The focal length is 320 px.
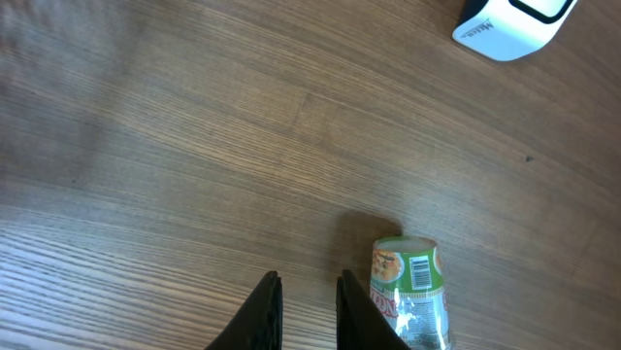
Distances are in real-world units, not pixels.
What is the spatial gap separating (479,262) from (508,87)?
0.761 feet

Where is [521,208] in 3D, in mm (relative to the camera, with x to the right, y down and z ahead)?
(287, 45, 426)

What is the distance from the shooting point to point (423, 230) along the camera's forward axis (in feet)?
1.29

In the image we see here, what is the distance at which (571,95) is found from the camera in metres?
0.42

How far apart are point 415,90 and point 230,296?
0.31 meters

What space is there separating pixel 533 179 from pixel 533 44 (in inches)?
7.29

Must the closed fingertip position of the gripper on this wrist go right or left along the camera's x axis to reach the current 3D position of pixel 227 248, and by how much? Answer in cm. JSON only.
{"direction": "left", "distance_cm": 8.9}

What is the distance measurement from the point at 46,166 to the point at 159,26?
0.542 feet

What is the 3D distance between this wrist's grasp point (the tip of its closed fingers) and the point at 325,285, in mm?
293

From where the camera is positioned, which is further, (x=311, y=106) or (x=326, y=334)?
(x=326, y=334)

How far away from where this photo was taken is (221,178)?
32.5 cm

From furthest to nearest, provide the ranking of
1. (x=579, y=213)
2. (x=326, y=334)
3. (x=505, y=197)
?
(x=579, y=213)
(x=505, y=197)
(x=326, y=334)

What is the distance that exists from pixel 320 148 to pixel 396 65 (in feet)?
0.41

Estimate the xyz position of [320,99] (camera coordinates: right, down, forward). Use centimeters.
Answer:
(1.0, -8.1, 33.7)

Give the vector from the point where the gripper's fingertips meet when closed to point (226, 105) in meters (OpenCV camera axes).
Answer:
(-0.084, -0.104, 0.220)

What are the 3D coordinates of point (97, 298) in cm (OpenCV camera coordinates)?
(-21.5, 12.3, 31.3)

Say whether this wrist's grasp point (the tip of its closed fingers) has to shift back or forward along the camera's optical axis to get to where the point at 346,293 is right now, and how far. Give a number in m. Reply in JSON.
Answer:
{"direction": "back", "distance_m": 0.017}

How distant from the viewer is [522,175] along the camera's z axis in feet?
1.37

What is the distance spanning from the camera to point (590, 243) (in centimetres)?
46.9

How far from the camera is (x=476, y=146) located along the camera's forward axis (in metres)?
0.39

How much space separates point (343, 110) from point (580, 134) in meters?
0.35

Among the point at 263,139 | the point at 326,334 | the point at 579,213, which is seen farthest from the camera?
the point at 579,213

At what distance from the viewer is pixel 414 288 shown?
314 mm

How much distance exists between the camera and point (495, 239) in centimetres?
42.3

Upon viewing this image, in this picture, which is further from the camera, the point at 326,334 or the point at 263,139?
the point at 326,334

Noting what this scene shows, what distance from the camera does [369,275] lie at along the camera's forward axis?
38.4cm
